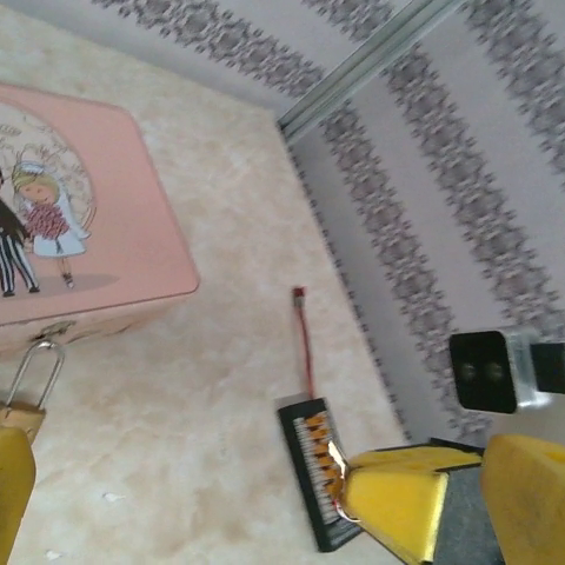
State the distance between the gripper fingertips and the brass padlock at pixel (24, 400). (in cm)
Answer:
28.4
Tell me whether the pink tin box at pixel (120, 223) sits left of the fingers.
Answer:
Yes
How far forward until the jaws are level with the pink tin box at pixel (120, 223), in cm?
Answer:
25.6
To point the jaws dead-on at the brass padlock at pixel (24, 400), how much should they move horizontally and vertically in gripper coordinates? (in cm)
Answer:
left 16.3, down 14.2
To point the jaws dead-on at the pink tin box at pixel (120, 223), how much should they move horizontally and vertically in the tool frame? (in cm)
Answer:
left 10.0, down 3.6
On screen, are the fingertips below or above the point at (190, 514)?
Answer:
Above
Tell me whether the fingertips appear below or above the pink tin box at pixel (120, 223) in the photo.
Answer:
Below
